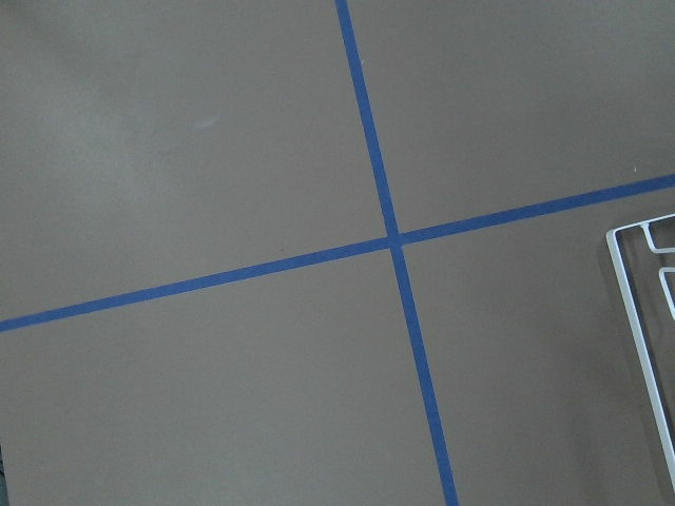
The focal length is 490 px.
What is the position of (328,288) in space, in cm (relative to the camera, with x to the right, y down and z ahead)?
(-0.8, 2.9, 42.5)

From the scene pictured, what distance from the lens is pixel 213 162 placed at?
1.465 feet

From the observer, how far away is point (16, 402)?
0.464 m

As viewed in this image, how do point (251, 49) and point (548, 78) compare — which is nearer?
point (548, 78)

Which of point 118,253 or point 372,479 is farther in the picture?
point 118,253

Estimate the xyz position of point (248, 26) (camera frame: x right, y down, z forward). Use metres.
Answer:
(-0.082, -0.209, 0.448)

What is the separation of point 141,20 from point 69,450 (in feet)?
1.345

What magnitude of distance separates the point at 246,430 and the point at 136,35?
0.381 meters

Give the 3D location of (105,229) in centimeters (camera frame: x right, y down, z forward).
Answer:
(-21.7, -2.4, 45.8)

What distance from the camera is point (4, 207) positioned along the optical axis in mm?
475

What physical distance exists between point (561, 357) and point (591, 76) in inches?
9.15

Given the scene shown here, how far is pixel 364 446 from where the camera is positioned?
414 mm

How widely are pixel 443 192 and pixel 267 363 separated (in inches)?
8.36

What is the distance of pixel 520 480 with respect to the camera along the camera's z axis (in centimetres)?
39.5

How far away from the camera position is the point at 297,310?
0.429 meters

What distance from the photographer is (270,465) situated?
42.5cm

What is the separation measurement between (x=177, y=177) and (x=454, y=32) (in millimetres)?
277

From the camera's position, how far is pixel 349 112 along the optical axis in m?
0.430

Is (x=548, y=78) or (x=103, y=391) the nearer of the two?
(x=548, y=78)

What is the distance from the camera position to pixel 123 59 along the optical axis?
0.464m

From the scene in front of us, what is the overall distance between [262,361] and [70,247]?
21.4 cm
